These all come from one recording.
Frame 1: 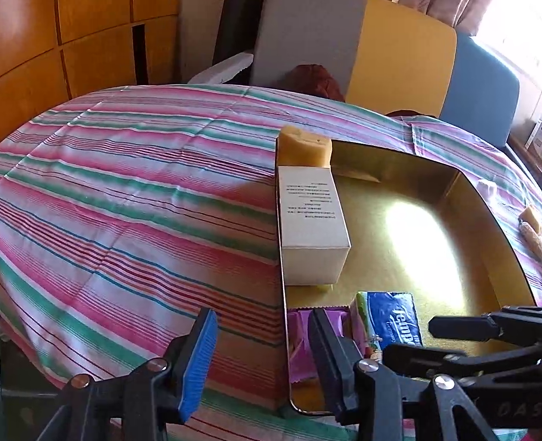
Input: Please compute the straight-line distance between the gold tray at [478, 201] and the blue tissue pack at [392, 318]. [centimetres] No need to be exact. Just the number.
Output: 23
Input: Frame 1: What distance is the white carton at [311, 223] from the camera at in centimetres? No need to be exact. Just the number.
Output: 20
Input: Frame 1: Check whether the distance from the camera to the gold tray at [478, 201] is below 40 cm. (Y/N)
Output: Y.
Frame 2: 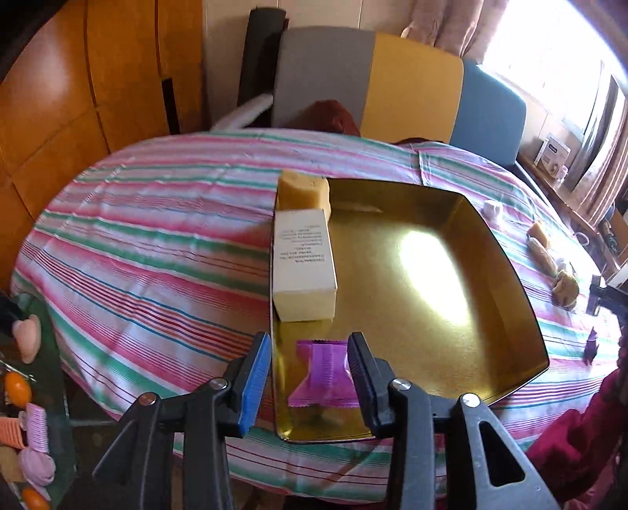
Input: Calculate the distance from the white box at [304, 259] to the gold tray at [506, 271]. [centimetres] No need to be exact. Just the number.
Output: 25
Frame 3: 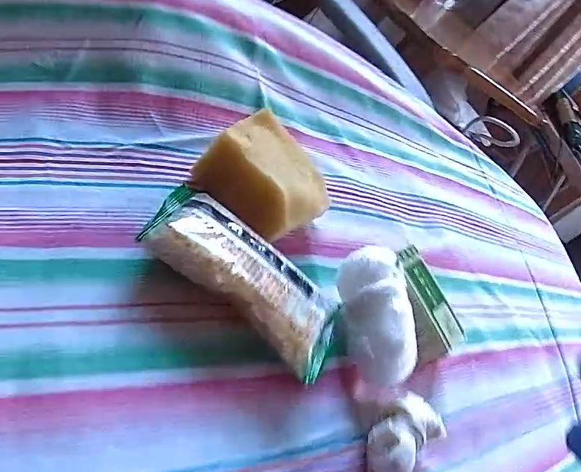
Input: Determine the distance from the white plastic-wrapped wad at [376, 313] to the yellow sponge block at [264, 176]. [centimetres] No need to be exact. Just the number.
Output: 9
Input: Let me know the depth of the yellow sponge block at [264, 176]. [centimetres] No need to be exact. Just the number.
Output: 25
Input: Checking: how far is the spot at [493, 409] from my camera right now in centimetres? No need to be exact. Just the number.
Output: 31
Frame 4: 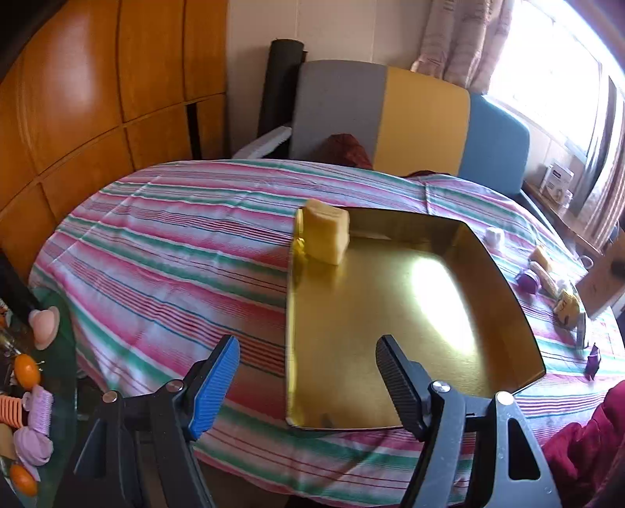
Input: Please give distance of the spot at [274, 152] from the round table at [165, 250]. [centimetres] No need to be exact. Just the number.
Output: 87
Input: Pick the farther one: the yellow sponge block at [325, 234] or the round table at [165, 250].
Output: round table
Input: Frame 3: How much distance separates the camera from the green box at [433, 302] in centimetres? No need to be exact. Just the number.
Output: 27
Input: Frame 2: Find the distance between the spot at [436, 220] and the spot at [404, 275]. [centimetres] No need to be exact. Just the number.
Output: 13
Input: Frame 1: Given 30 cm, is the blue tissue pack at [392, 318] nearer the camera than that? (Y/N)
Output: Y.
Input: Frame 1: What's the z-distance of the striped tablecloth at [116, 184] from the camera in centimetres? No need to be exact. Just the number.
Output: 29
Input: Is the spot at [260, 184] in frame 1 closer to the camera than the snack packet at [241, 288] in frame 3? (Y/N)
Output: N.
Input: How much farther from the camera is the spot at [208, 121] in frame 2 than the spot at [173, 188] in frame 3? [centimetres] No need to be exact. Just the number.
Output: 87
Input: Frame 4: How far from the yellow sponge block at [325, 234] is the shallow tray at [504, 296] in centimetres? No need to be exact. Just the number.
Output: 25
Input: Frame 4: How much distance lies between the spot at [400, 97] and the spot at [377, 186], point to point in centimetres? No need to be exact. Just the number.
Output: 63
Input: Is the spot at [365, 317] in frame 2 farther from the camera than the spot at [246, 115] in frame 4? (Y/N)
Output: N.
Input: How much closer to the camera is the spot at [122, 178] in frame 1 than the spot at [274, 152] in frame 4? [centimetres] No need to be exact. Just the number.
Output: 72
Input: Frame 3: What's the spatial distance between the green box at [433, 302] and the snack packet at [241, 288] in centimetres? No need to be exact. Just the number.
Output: 13
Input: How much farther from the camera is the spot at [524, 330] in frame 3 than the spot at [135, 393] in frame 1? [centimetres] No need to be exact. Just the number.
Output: 34
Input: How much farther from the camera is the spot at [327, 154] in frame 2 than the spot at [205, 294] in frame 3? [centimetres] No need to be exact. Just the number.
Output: 20
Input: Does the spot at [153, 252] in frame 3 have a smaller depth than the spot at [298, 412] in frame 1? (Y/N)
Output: N.
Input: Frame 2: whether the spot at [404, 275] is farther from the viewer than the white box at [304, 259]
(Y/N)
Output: Y.
